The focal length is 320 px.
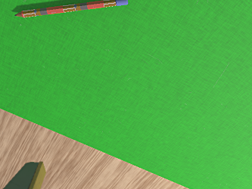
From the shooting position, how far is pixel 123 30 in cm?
42.8

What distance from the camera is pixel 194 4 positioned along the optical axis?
1.317 feet

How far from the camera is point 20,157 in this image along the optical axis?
1.467 m

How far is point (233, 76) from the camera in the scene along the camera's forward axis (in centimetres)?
45.8

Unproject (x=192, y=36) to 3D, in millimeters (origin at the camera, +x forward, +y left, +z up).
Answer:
(427, -90, 78)

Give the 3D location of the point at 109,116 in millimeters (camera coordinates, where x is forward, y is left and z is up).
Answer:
(516, 27, -37)

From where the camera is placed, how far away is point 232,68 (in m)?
0.451

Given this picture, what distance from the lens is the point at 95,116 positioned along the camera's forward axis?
1.694 ft

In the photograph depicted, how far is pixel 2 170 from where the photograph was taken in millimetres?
1526

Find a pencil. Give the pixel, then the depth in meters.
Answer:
(73, 7), 0.406 meters

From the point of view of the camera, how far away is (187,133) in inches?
20.76
